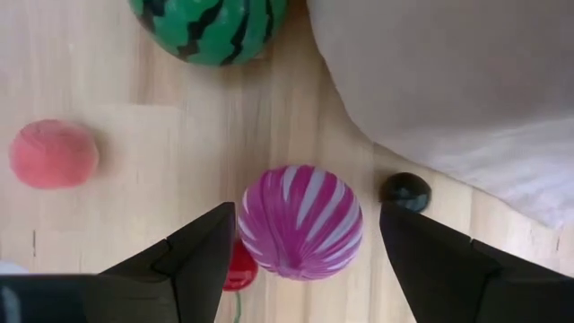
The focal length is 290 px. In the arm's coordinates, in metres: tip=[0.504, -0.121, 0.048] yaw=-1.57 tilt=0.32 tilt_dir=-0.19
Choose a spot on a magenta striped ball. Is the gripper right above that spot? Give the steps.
Magenta striped ball: at (301, 215)
Where the gripper would land: (312, 210)
Gap right in the picture ≈ -0.004 m
Gap up in the picture ≈ -0.002 m
Picture right, in the arm's axes = (cos(yaw), sin(yaw)) = (cos(-1.57), sin(-1.57)) = (0.001, -1.000)
Picture up, in the arm's axes = (-sin(yaw), cos(yaw)) = (1.000, 0.001)
Move = gap right × picture right + gap up × picture up = -0.004 × (0.001, -1.000) + (-0.002) × (1.000, 0.001) = (-0.002, 0.004) m
New position = tip + move = (0.504, -0.121) + (-0.002, 0.004) = (0.502, -0.117) m
Length of the move = √((-0.002)² + 0.004²) = 0.004 m
Lined up (within 0.02 m)? 0.004 < 0.02, so yes
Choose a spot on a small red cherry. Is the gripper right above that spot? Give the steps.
Small red cherry: at (242, 274)
Where the gripper would land: (312, 210)
Gap right in the picture ≈ -0.030 m
Gap up in the picture ≈ -0.036 m
Picture right, in the arm's axes = (cos(yaw), sin(yaw)) = (cos(-1.57), sin(-1.57)) = (0.001, -1.000)
Picture up, in the arm's axes = (-sin(yaw), cos(yaw)) = (1.000, 0.001)
Move = gap right × picture right + gap up × picture up = -0.030 × (0.001, -1.000) + (-0.036) × (1.000, 0.001) = (-0.036, 0.030) m
New position = tip + move = (0.504, -0.121) + (-0.036, 0.030) = (0.468, -0.091) m
Length of the move = √((-0.036)² + 0.030²) = 0.047 m
Lined up (within 0.02 m)? 0.047 ≥ 0.02, so no
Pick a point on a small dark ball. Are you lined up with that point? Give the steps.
Small dark ball: at (405, 191)
Where the gripper would land: (312, 210)
Gap right in the picture ≈ 0.051 m
Gap up in the picture ≈ 0.003 m
Picture right, in the arm's axes = (cos(yaw), sin(yaw)) = (cos(-1.57), sin(-1.57)) = (0.001, -1.000)
Picture up, in the arm's axes = (-sin(yaw), cos(yaw)) = (1.000, 0.001)
Move = gap right × picture right + gap up × picture up = 0.051 × (0.001, -1.000) + 0.003 × (1.000, 0.001) = (0.003, -0.051) m
New position = tip + move = (0.504, -0.121) + (0.003, -0.051) = (0.507, -0.172) m
Length of the move = √(0.003² + (-0.051)²) = 0.051 m
Lined up (within 0.02 m)? 0.051 ≥ 0.02, so no
